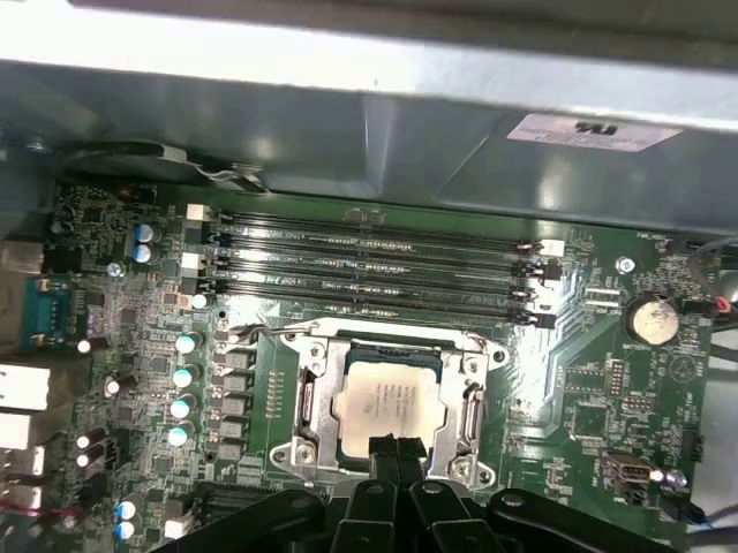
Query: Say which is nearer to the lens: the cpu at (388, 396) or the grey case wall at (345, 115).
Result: grey case wall
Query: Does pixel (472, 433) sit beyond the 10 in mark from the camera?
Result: Nope
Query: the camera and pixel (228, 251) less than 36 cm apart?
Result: Yep
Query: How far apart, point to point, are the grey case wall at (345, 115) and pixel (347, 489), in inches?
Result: 3.7
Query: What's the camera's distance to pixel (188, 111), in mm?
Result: 122
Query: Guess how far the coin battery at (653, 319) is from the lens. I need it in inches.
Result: 7.9
